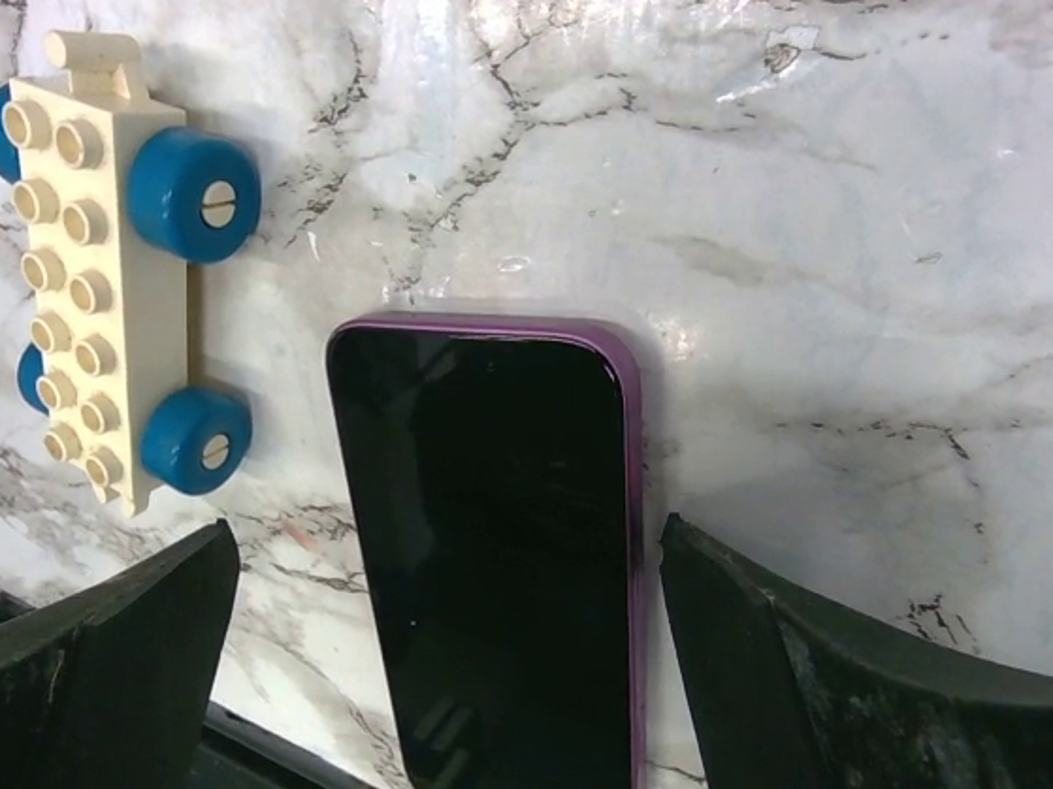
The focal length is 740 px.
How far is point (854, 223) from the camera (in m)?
0.116
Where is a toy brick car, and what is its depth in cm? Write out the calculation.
Pixel: (108, 275)
Edges: (102, 34), (170, 486)
Size in pixels = sqrt((170 - 102)**2 + (486 - 34)**2) = 457 px
True size ~ 10.2 cm
Depth = focal length * true size / size in pixels = 740 * 10.2 / 457 = 16.5 cm
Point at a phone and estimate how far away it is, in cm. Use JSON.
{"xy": [492, 631], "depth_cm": 17.5}
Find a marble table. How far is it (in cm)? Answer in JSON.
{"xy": [852, 236], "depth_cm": 11.6}
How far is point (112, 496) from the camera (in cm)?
21.1
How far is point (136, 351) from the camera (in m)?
0.173
